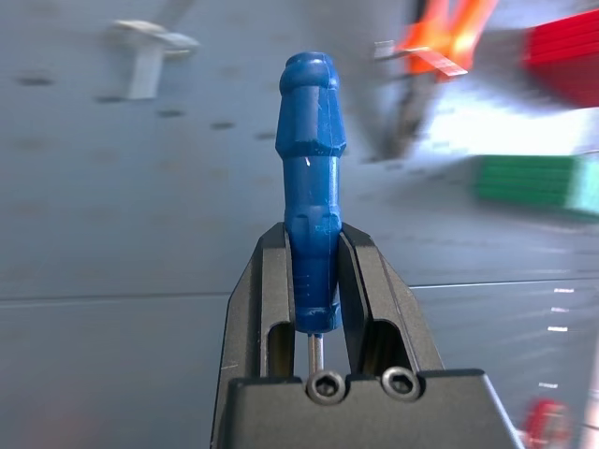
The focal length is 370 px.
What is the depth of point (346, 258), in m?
0.107
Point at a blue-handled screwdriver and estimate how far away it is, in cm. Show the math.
Pixel: (311, 187)
Endpoints: (310, 52), (310, 334)
Size in the image = 334 - 52 = 282 px
Physical size: about 8.9 cm
Distance = focal length * physical size / size in the image = 370 * 8.9 / 282 = 11.7 cm
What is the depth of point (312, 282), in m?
0.117
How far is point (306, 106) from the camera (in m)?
0.114
